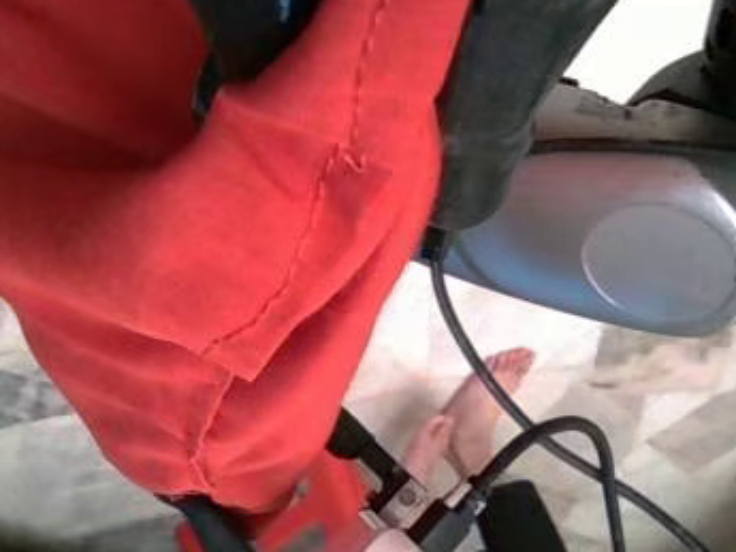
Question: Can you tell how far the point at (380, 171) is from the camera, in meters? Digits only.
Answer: 0.065

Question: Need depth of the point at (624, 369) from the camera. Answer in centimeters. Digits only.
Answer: 154.7

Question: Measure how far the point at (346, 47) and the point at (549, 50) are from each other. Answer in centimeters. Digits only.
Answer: 1.8

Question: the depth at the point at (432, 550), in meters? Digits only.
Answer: 0.297

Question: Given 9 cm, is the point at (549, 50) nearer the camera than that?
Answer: yep

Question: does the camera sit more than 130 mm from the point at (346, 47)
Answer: nope

